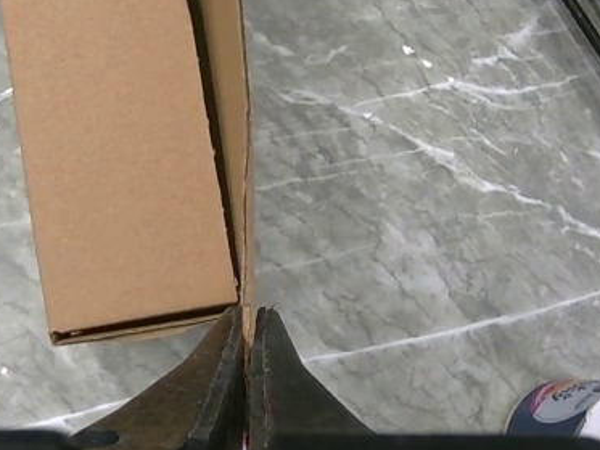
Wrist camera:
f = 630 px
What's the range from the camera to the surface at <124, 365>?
About 24.5 cm
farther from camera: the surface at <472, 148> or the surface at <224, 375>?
The surface at <472, 148>
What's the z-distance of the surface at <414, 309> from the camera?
About 27.1 cm
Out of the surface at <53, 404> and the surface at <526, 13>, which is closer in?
The surface at <53, 404>
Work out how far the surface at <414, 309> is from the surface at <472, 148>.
About 7.6 cm
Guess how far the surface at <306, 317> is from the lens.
About 26.2 cm
